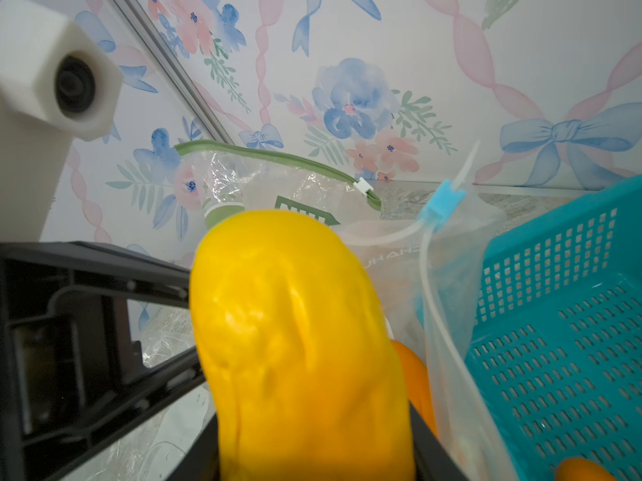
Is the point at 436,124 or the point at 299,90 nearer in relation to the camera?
the point at 436,124

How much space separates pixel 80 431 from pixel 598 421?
385mm

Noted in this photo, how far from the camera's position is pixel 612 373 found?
0.27m

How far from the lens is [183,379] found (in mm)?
100

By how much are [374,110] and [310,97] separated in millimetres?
125

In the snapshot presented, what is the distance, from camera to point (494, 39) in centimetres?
32.3

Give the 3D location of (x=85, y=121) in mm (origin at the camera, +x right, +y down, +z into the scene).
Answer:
(-90, -42, 103)

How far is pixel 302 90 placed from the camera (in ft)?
1.63

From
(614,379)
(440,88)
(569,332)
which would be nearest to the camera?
(614,379)

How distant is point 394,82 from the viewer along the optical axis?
41.4 centimetres

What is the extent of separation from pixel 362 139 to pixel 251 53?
24.8cm

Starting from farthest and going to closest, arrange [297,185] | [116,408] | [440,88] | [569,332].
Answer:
1. [440,88]
2. [569,332]
3. [297,185]
4. [116,408]

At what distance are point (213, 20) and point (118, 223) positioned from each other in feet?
1.37

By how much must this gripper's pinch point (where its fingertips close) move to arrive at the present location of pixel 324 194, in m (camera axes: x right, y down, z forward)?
(0.002, -0.086, 0.126)

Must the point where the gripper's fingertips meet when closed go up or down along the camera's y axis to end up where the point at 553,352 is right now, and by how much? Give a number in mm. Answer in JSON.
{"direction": "down", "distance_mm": 64}

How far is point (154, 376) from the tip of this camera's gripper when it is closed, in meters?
0.06

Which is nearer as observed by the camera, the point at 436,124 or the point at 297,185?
the point at 297,185

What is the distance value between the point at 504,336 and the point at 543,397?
0.207 ft

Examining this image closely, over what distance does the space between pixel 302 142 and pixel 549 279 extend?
1.597ft

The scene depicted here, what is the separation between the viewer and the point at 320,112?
0.52 metres

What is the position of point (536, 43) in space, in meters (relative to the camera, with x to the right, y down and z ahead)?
(0.246, -0.210, 0.308)

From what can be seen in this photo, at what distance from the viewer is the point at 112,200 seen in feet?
1.82

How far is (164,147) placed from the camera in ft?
2.04

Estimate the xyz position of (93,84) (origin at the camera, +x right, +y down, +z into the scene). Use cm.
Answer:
(-8.6, -5.5, 10.2)

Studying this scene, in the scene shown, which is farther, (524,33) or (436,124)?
(436,124)

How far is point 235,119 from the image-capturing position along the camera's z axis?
650 millimetres

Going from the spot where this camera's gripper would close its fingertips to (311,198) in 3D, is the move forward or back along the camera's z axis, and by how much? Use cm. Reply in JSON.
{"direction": "forward", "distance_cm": 13.5}
